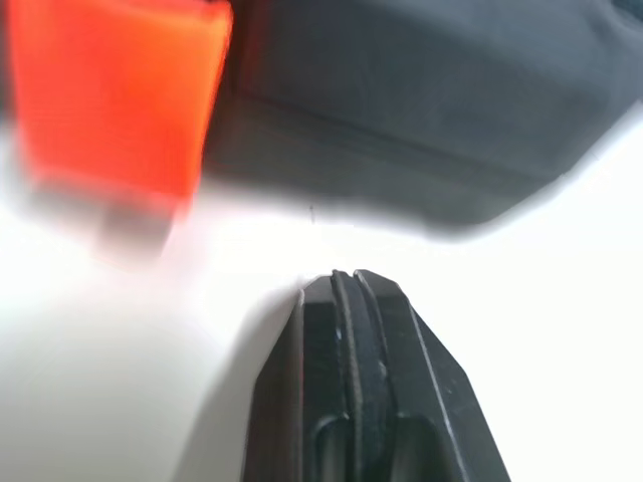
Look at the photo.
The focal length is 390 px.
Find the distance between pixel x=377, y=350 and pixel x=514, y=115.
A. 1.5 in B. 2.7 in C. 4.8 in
B.
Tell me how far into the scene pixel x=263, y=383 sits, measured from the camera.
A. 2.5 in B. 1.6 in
A.
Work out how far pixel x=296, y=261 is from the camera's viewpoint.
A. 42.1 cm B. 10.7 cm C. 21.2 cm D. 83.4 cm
B.
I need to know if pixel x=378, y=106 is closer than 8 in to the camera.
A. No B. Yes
B.
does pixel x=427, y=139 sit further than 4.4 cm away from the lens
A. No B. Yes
B.
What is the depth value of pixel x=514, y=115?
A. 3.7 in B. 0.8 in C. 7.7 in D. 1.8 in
A.
